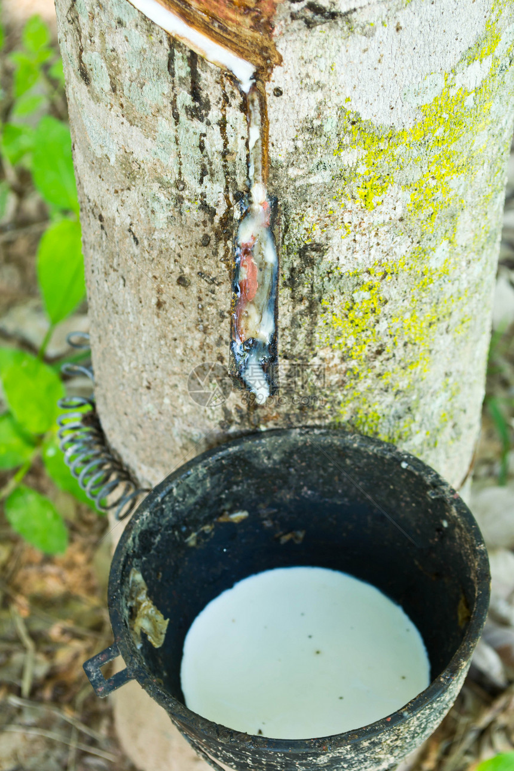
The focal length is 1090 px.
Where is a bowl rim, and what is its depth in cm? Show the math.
Location: (330, 740)
Edge pixels: (120, 648), (487, 558)
Apparent span = sqrt((487 - 120)^2 + (648 - 558)^2) = 378 px
True span: about 12.5 cm
Depth = focal length * true span / apparent span = 1090 * 12.5 / 378 = 36.0 cm
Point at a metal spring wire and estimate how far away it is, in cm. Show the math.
Location: (92, 446)
Edge pixels: (68, 335), (117, 519)
Apparent span = sqrt((117 - 68)^2 + (519 - 335)^2) = 190 px
True span: about 8.4 cm
Depth = focal length * true span / apparent span = 1090 * 8.4 / 190 = 48.2 cm
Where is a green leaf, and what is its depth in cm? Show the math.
Location: (61, 269)
Edge pixels: (58, 323), (61, 220)
Apparent span = sqrt((61 - 58)^2 + (323 - 220)^2) = 103 px
True span: about 5.7 cm
Depth = focal length * true span / apparent span = 1090 * 5.7 / 103 = 60.3 cm
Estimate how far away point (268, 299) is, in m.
0.377
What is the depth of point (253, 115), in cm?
35.3
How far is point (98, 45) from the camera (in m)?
0.366
